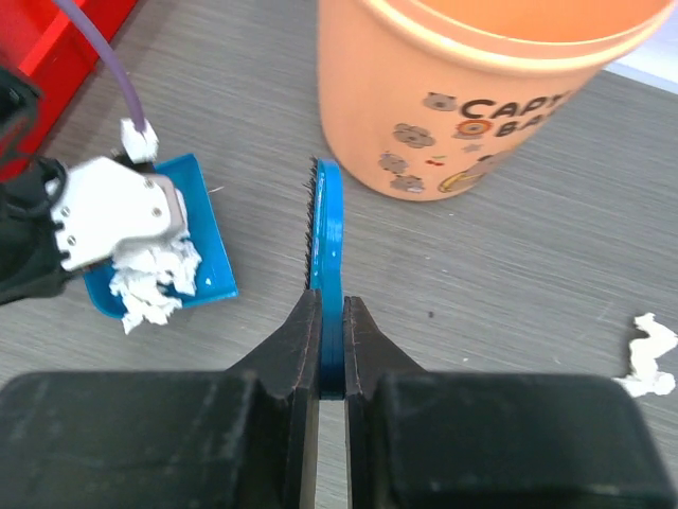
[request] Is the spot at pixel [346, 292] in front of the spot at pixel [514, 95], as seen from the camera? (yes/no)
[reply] no
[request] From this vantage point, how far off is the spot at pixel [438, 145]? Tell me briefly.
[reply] 0.313 m, roughly.
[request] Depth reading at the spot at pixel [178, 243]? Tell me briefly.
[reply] Looks like 0.326 m.
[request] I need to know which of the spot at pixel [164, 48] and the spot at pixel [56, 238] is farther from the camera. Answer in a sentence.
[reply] The farther one is the spot at pixel [164, 48].
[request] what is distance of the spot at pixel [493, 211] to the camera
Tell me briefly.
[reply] About 0.453 m from the camera.
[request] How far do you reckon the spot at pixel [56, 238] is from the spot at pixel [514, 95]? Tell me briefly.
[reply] approx 0.295 m
